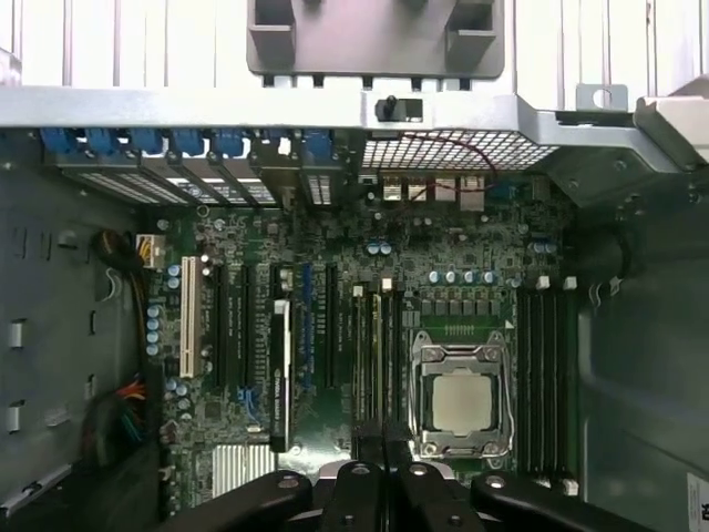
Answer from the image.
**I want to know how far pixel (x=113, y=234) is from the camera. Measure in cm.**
27.4

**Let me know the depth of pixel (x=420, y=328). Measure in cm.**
32.8

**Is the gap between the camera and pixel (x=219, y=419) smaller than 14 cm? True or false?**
False

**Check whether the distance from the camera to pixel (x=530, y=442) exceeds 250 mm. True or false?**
True

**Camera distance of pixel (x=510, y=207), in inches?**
13.1

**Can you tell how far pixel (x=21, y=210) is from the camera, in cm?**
20.3

